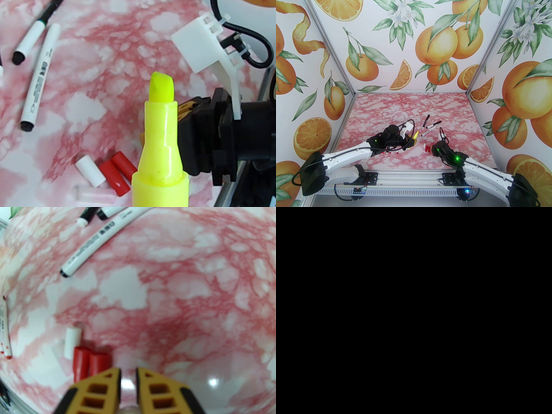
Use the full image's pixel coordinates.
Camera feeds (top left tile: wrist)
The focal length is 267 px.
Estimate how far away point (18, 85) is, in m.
0.25
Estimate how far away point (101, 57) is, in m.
0.33
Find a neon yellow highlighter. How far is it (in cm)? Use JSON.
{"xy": [159, 145], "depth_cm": 6.9}
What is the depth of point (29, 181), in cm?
22.1
